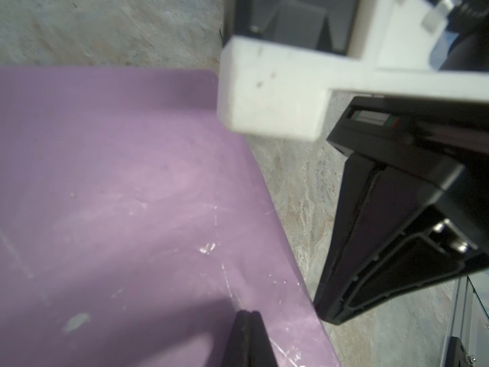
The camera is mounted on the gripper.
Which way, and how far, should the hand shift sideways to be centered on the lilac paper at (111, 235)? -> left: 4.6cm
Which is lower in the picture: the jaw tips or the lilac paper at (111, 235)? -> the jaw tips
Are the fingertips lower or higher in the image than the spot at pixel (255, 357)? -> higher
